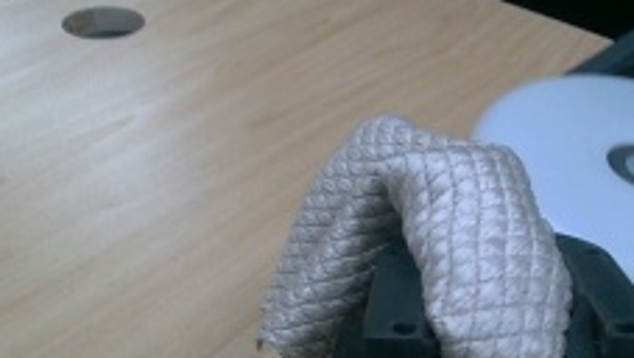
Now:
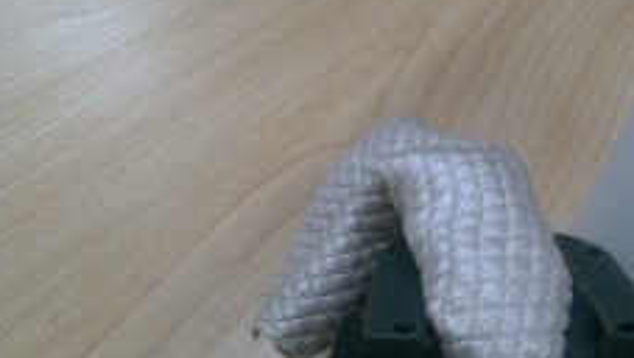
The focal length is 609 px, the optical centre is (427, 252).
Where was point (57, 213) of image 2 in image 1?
[92, 357]
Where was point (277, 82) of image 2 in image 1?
[259, 252]
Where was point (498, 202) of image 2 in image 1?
moved
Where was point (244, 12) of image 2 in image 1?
[238, 198]
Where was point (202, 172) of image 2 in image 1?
[199, 323]
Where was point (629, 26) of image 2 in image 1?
hidden
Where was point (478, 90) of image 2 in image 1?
hidden
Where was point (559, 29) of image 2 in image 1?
hidden
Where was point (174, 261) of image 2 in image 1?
out of view
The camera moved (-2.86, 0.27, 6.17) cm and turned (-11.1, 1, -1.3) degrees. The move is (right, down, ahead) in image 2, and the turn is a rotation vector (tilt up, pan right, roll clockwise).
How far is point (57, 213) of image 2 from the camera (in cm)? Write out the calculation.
Same point in image 1: (92, 357)
Lens distortion: small
With the camera's turn undone = (92, 357) rotated by (11.1, -1, 1.3) degrees = (82, 231)
Shift in x = 82 - 57 = 25 px
Pixels from centre = 82 - 427 = -345 px
Depth = (focal length · move right - pixels from centre · move ahead) / shift = (609 · (-2.86) - (-345) · 6.17) / 25 = (-1741.74 - (-2128.65)) / 25 = 386.91 / 25 = 15.5 cm
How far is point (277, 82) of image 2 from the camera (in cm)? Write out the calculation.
Same point in image 1: (259, 252)
Lens distortion: small
With the camera's turn undone = (259, 252) rotated by (11.1, -1, 1.3) degrees = (245, 128)
Shift in y = 128 - 82 = 46 px
Pixels from centre = 128 - 252 = -124 px
Depth = (focal length · move down - pixels from centre · move ahead) / shift = (609 · 0.27 - (-124) · 6.17) / 46 = (164.43 - (-765.08)) / 46 = 929.51 / 46 = 20.2 cm
